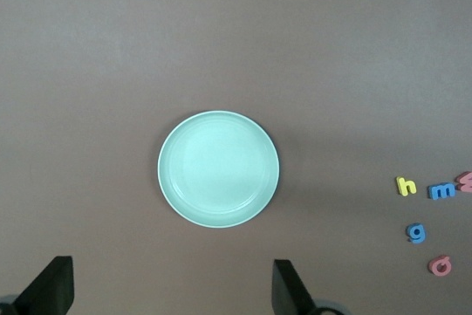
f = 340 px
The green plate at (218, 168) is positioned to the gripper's right.
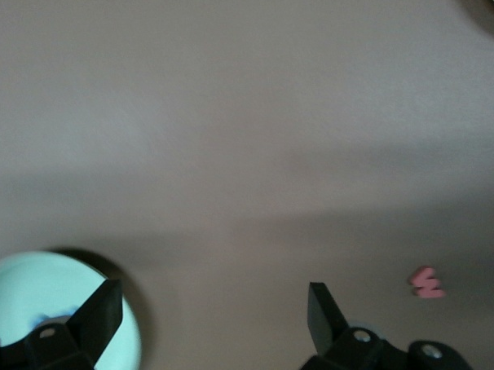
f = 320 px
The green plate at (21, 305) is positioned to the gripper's left.
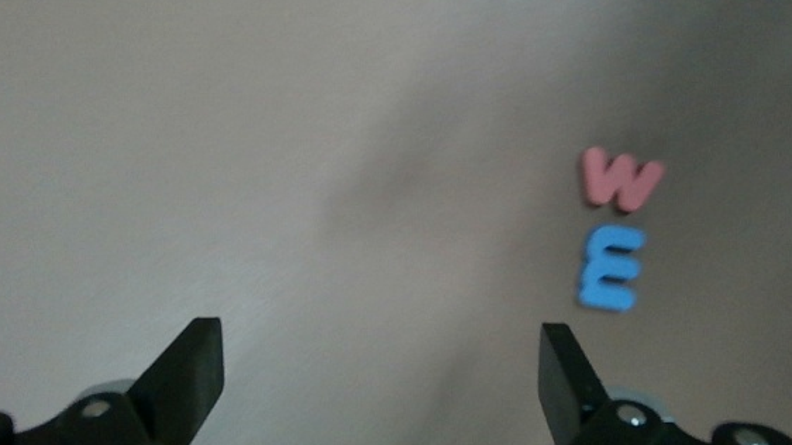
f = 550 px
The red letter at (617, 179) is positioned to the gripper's right.
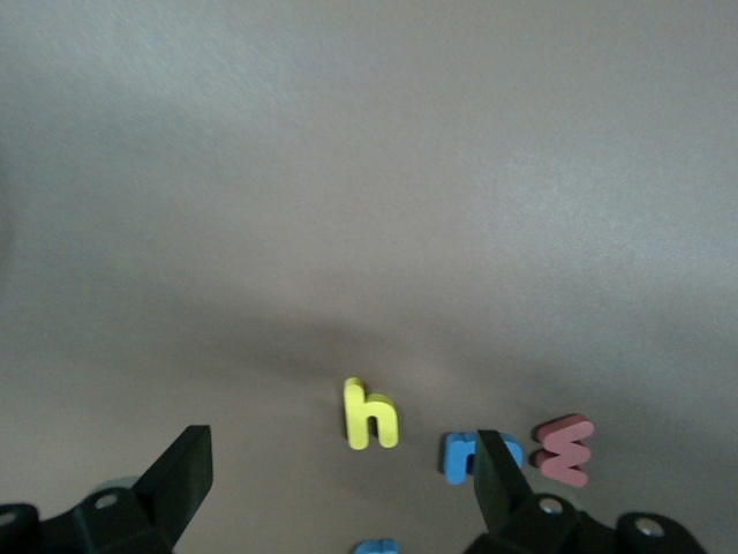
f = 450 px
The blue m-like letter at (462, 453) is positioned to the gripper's right.
